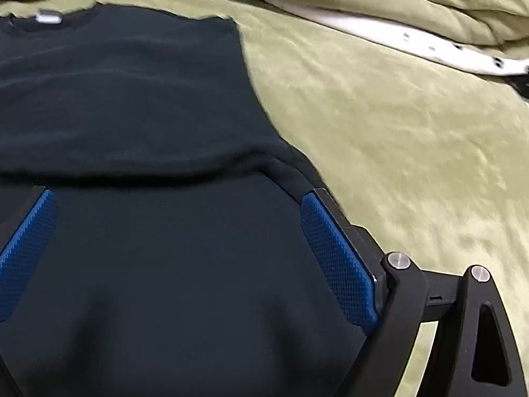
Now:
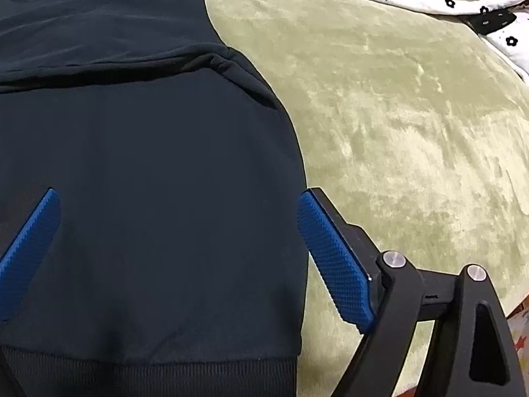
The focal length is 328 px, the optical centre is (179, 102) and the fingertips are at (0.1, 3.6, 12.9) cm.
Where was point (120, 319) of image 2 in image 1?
out of view
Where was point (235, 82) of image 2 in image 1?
[294, 196]
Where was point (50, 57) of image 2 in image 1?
[44, 143]
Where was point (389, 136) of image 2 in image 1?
[460, 261]
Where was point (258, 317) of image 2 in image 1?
out of view
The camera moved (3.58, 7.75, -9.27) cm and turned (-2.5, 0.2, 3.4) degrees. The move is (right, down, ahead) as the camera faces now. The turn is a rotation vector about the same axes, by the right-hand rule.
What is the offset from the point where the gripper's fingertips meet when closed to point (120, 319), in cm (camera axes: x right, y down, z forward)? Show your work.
Same point in image 1: out of view, so can't triangulate
Depth ≈ 15.9 cm
Right of the camera ≈ -3.4 cm
Down from the camera ≈ 12.7 cm
From the fingertips = (right, down, depth) - fingertips = (-3.4, 12.7, 15.9) - (0.1, 3.6, 12.9) = (-3.5, 9.1, 3.0) cm
Is that point where the fingertips would close? no
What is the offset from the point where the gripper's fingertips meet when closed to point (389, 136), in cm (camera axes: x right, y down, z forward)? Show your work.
Same point in image 1: (460, 261)
Lens distortion: too large to triangulate
Depth ≈ 27.0 cm
Right of the camera ≈ 20.3 cm
Down from the camera ≈ 3.3 cm
From the fingertips = (right, down, depth) - fingertips = (20.3, 3.3, 27.0) - (0.1, 3.6, 12.9) = (20.2, -0.3, 14.1) cm
Is that point where the fingertips would close? no
